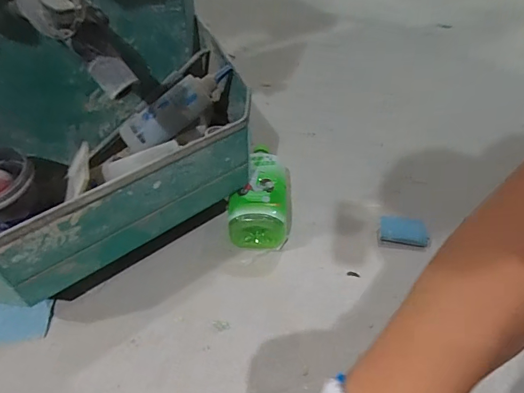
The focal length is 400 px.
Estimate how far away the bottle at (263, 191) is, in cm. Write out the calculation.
Edges: (259, 146), (259, 250)
Real span ~ 17.8 cm
Span in the image = 250 - 146 = 104 px
Distance = focal length * real span / span in the image = 400 * 17.8 / 104 = 68.5 cm
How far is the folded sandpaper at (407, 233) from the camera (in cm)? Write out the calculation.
Edges: (379, 227), (429, 235)
Real span ~ 8.7 cm
Span in the image = sqrt((429 - 379)**2 + (235 - 227)**2) = 51 px
Distance = focal length * real span / span in the image = 400 * 8.7 / 51 = 68.2 cm
